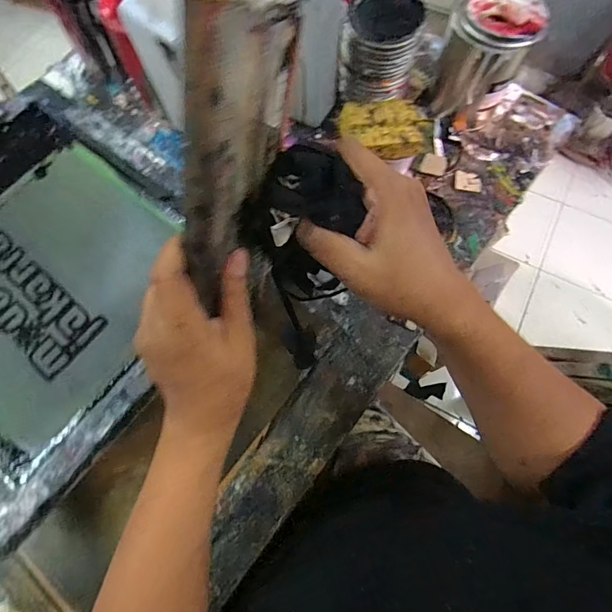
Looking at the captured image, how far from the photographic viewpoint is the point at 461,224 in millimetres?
562

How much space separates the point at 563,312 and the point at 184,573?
1.45m

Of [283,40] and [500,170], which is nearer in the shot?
[283,40]

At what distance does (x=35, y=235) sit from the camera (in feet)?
1.75

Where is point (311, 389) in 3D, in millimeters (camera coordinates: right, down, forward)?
(6, 100, 497)

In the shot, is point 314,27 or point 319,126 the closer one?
point 314,27

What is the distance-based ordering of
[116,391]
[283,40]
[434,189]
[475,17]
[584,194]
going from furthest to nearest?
[584,194], [434,189], [475,17], [116,391], [283,40]

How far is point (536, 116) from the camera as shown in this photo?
2.035ft

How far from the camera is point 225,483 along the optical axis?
0.46 m

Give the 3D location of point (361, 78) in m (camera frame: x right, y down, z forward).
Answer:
(0.077, -0.314, 0.533)

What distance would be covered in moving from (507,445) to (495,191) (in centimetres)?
39.0

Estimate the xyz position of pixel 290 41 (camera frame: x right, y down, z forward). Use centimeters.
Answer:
(-0.9, -15.2, 21.9)

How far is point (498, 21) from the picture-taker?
18.22 inches

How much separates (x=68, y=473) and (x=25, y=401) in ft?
0.39

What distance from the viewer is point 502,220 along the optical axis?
0.56 metres

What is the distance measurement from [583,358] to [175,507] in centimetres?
91.2

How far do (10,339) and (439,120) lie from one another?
0.65 m

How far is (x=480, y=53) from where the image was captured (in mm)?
490

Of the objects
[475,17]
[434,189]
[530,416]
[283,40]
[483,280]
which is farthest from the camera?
[483,280]

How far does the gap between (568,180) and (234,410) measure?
5.644 ft

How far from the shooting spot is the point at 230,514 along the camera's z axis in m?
0.45

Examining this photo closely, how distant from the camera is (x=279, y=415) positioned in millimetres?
490

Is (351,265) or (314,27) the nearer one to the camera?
(351,265)
